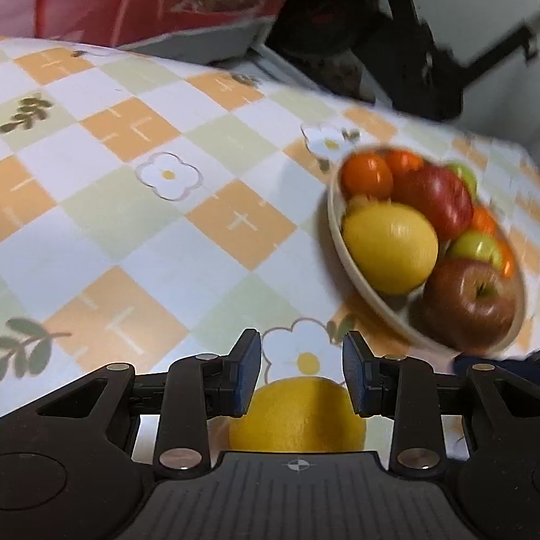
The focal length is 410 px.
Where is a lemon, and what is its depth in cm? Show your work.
Location: (390, 241)
Opposite edges: (371, 205), (416, 286)
Apparent size = sqrt((416 - 371)^2 + (286 - 205)^2) = 93 px
Physical size: about 5.8 cm
Depth = focal length * physical size / apparent size = 410 * 5.8 / 93 = 25.6 cm
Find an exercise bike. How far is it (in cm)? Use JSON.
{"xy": [333, 14], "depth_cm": 115.0}
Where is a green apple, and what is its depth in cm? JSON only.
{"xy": [474, 246], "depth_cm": 28.0}
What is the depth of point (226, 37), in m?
1.064
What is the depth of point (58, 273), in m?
0.189
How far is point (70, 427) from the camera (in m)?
0.063
